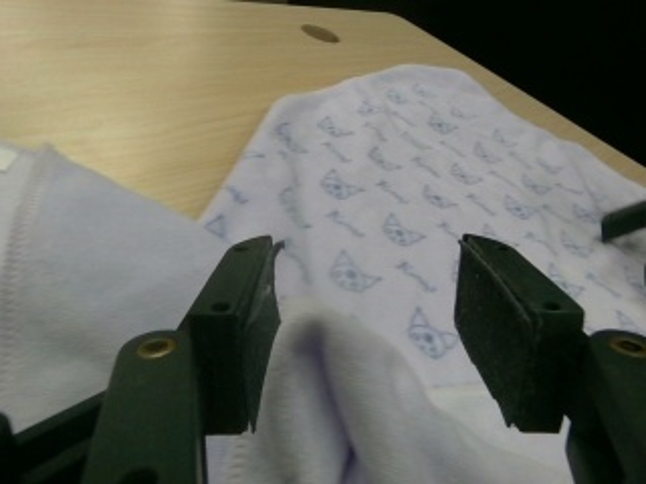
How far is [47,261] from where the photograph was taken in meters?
0.186

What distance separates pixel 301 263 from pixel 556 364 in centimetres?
17.4

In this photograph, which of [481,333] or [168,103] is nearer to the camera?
[481,333]

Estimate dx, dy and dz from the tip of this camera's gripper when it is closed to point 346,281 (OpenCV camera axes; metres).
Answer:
(0.002, 0.015, 0.128)

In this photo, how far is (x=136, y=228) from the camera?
207mm

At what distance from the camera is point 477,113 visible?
1.574 ft

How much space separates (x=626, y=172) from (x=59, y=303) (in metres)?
0.597

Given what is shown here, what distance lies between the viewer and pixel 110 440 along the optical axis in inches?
2.06

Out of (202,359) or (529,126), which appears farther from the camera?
(529,126)

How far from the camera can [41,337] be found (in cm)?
16.8

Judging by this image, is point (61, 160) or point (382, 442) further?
point (61, 160)

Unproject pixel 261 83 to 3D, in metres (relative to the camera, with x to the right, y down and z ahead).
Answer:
(-0.054, -0.140, 0.385)

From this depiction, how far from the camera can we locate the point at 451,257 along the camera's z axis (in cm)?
28.8

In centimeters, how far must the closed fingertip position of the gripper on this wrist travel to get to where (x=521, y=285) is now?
4.1

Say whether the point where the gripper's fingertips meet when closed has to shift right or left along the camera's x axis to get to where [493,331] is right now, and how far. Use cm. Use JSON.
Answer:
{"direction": "right", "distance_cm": 2.3}

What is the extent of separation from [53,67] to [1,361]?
230 mm

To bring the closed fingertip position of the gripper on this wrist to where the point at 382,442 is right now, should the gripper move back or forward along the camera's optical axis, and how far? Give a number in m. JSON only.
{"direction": "forward", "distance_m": 0.033}

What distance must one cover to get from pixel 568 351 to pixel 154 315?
0.524 ft

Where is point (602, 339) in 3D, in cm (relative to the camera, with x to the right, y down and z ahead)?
(4.5, 1.6, 6.9)

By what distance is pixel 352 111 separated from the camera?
385 mm

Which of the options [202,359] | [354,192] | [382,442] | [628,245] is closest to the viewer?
[202,359]

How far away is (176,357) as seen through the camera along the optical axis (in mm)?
67

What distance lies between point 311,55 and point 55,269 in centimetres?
37.0

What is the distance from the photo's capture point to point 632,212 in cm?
34.8

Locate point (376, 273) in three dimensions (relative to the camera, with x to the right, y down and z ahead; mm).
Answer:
(31, 18, 254)

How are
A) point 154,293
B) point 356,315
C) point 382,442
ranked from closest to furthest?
point 382,442
point 154,293
point 356,315

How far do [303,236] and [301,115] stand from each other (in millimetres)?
140
